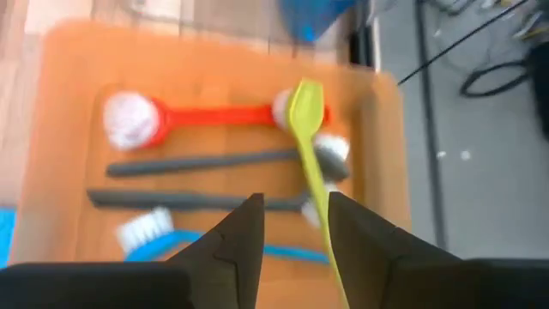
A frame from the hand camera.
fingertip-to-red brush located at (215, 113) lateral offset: 6 cm to the left.
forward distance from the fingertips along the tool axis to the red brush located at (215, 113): 14 cm.
